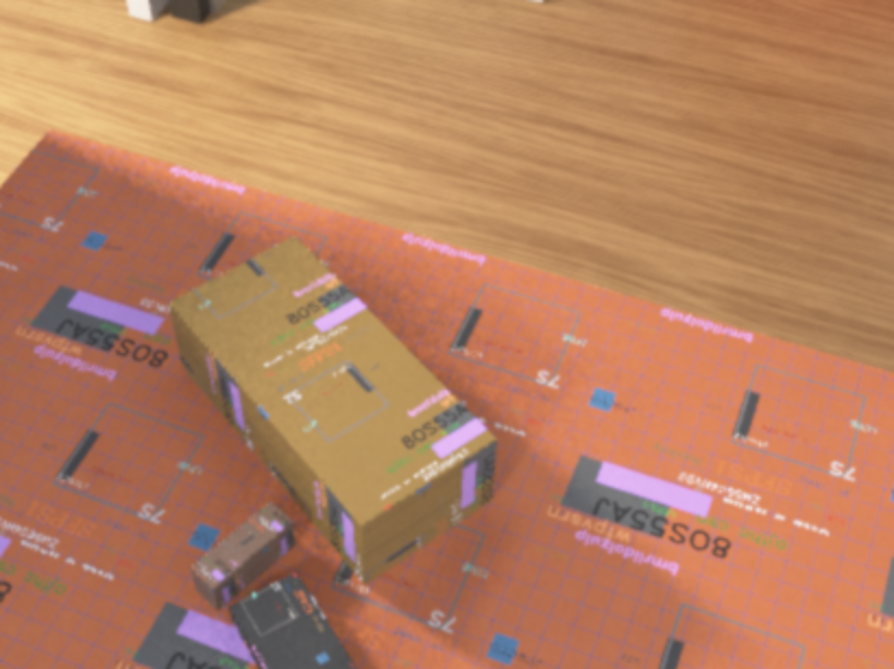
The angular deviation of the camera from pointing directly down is 40 degrees.
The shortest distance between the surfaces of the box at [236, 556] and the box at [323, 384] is 1.9 centimetres.
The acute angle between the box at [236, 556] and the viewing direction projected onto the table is 41 degrees.
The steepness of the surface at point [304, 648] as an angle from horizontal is 0 degrees.
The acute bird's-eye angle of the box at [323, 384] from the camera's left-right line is 51 degrees.
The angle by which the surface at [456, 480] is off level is 89 degrees.
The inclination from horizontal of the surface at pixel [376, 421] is 0 degrees.
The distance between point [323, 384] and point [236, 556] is 13.1 centimetres.
